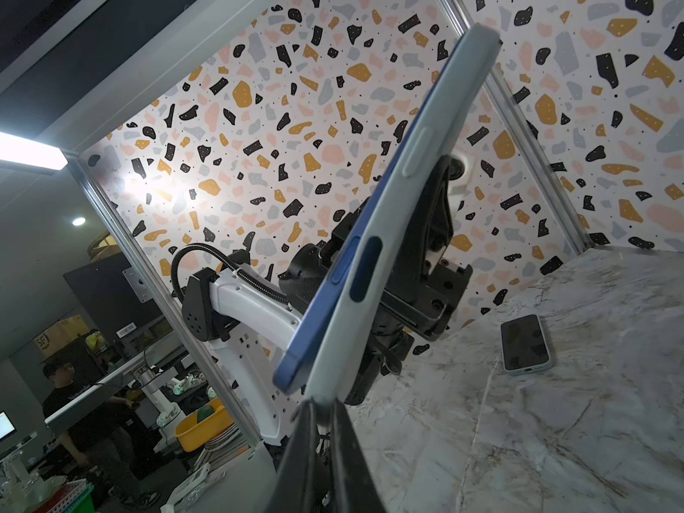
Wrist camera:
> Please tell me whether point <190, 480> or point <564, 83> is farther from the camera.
point <190, 480>
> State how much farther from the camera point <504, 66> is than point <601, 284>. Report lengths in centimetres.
10.4 cm
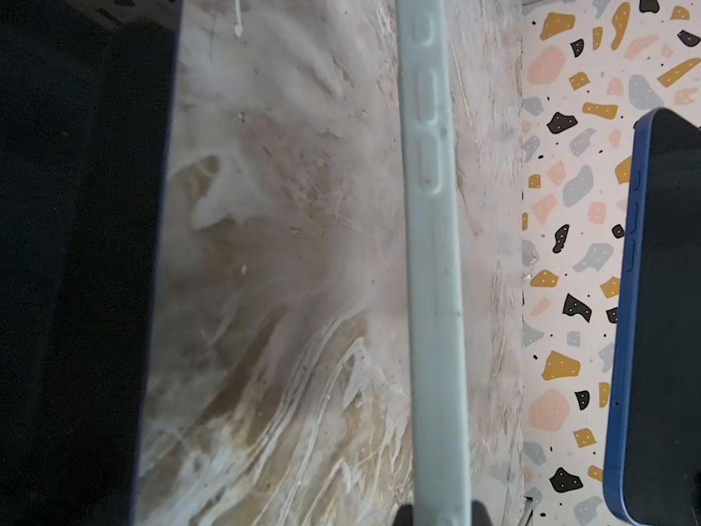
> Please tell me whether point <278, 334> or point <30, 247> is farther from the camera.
point <278, 334>
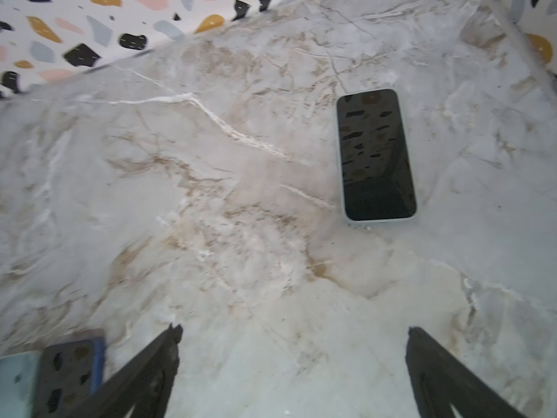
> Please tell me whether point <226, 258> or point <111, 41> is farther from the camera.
point <111, 41>
